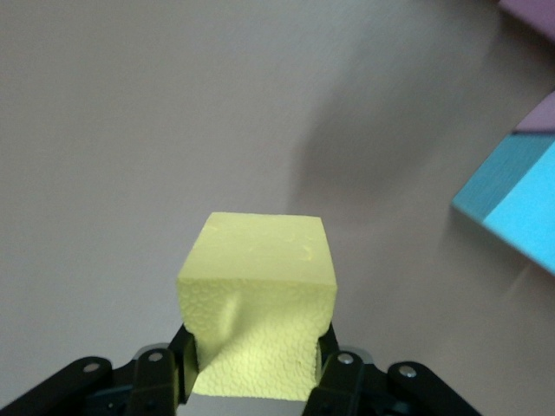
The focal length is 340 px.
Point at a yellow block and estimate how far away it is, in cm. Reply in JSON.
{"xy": [257, 286], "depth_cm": 12.8}
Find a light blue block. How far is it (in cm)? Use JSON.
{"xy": [509, 194], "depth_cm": 18.9}
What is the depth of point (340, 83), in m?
0.24
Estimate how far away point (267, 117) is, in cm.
25.6
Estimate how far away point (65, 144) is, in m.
0.29
